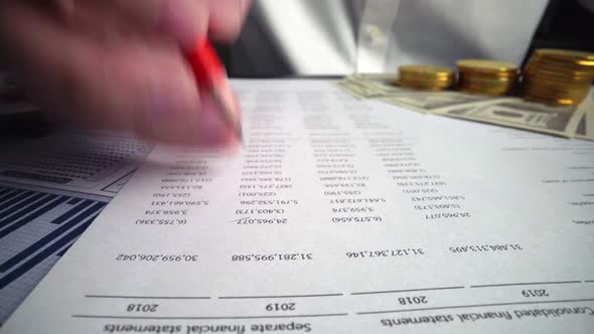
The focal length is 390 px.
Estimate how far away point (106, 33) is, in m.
0.165
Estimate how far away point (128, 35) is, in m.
0.169
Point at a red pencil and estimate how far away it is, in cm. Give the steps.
Pixel: (214, 81)
Endpoints: (196, 41), (242, 141)
Apparent size = √((242 − 196)² + (141 − 41)²) = 110 px
Physical size ≈ 5.0 cm
Distance from the camera = focal length × physical size / apparent size = 390 × 5.0 / 110 = 17.7 cm
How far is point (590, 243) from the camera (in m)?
0.157
